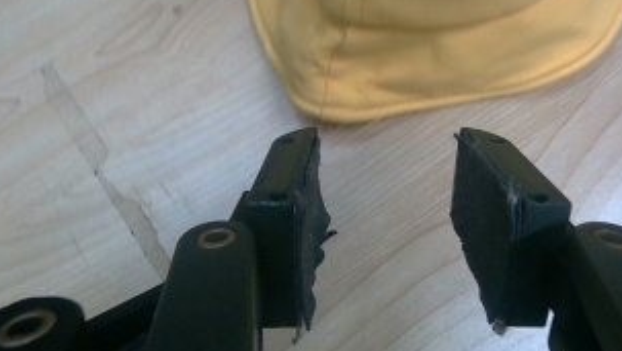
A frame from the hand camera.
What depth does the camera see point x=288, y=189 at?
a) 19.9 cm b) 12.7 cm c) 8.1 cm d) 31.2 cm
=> c
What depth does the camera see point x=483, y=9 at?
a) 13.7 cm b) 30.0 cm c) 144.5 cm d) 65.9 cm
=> a
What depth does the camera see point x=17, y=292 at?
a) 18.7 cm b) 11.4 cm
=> a
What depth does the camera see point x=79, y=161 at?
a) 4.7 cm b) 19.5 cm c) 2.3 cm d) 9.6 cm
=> b
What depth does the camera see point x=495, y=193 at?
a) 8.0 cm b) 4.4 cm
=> a
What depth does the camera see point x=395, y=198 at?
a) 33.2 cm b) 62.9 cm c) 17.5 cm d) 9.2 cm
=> c
